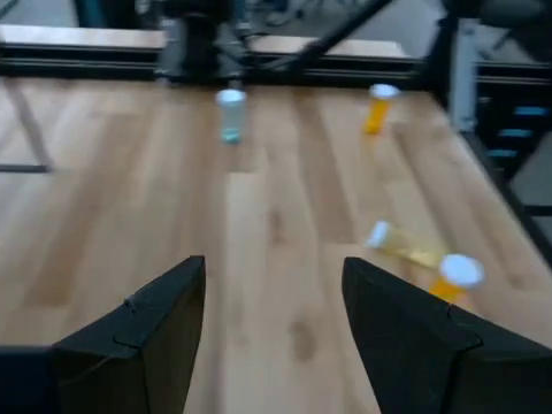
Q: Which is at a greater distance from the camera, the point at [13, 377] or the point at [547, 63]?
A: Probably the point at [547, 63].
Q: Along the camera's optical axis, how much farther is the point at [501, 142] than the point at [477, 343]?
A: The point at [501, 142] is 0.622 m farther back.
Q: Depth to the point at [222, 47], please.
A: It's roughly 0.558 m from the lens.
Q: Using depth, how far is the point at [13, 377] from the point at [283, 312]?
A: ~0.300 m
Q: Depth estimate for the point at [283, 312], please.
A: Its depth is about 0.321 m.
